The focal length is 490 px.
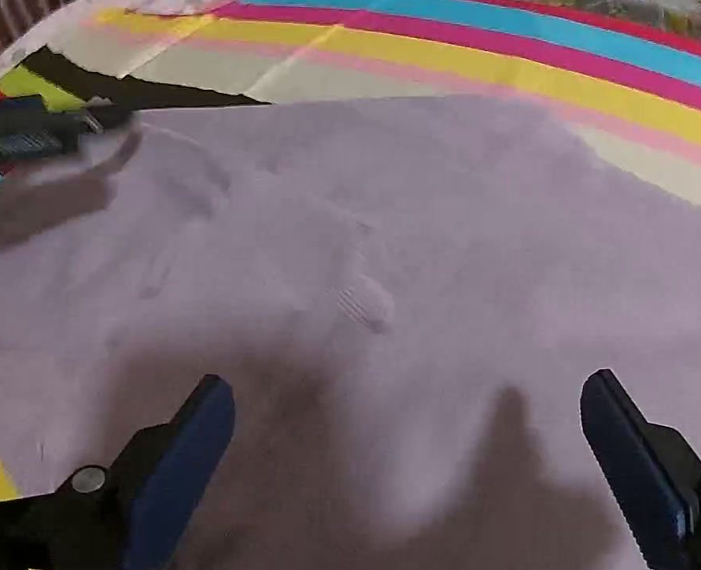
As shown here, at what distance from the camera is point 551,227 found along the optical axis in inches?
7.01

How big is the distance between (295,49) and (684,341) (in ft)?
1.123

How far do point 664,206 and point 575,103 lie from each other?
0.378 feet

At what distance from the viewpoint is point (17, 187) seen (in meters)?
0.273

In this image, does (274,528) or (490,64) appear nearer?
(274,528)

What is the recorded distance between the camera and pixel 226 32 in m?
0.409

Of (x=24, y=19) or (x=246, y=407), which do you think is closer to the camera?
(x=246, y=407)

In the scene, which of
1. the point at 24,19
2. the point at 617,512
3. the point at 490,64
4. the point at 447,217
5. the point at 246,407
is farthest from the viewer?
the point at 24,19

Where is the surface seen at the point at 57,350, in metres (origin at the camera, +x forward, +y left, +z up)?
(0.186, 0.130, -0.030)

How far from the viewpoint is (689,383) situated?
0.128 metres

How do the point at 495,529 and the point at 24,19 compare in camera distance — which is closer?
the point at 495,529

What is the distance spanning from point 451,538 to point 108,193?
23.8 centimetres

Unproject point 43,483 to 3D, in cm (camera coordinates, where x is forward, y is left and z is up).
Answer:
(15.0, 12.1, -7.7)

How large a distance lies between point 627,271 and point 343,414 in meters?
0.114

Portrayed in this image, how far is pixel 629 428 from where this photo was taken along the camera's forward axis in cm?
8.3

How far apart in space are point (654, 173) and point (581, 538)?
19.2cm

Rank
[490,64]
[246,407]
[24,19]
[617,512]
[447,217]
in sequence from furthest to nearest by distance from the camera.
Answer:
[24,19], [490,64], [447,217], [246,407], [617,512]

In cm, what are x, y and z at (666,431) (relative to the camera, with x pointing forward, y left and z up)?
(7.9, -6.2, -3.1)

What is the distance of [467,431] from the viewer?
137 mm

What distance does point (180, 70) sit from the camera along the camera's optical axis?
36.8cm

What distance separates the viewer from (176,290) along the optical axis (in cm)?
19.3

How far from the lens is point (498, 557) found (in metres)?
0.113

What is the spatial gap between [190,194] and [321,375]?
0.124 m
